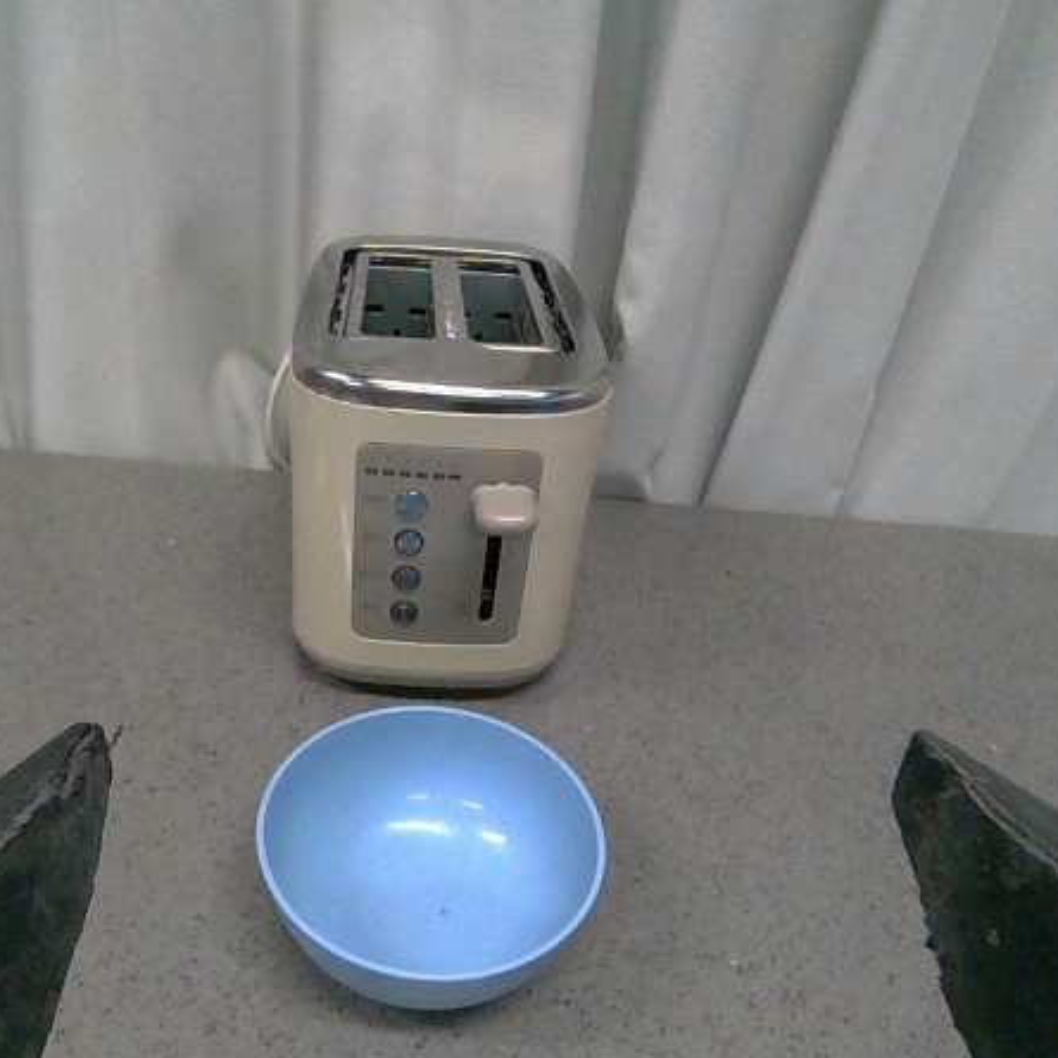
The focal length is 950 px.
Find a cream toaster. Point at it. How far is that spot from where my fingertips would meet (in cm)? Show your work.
Where the fingertips would meet: pixel (501, 756), depth ≈ 10.2 cm
Cream toaster: pixel (441, 393), depth ≈ 41.6 cm
Ahead = object depth - fingertip depth = 41.6 - 10.2 = 31.4 cm
Right of the fingertips ≈ 0.5 cm
Down from the fingertips ≈ -10.2 cm
Total distance = √(ahead² + right² + down²) = √(31.4² + 0.5² + (-10.2)²) = 33.0 cm
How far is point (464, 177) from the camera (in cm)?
61.3
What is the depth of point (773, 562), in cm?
66.8
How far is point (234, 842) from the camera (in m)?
0.430
